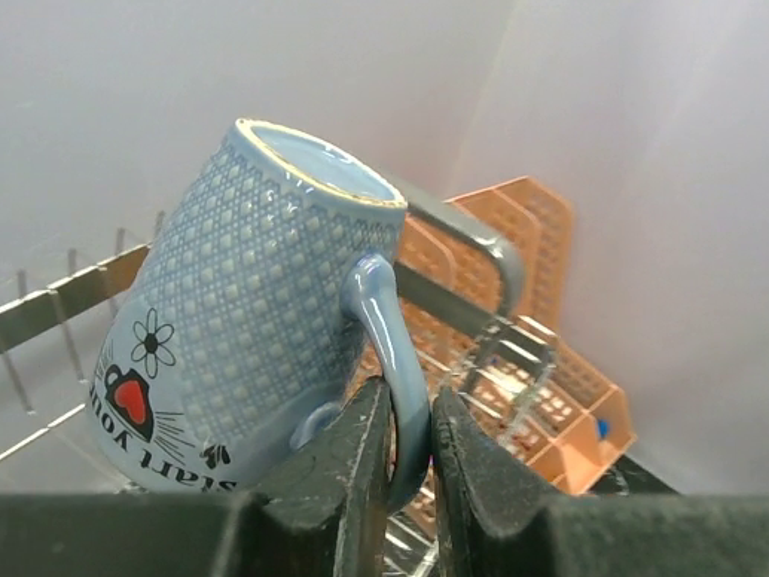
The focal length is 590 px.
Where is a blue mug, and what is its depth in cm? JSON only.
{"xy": [265, 284], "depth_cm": 12.9}
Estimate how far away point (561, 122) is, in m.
0.76
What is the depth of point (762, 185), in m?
0.64
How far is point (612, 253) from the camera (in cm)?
78.1
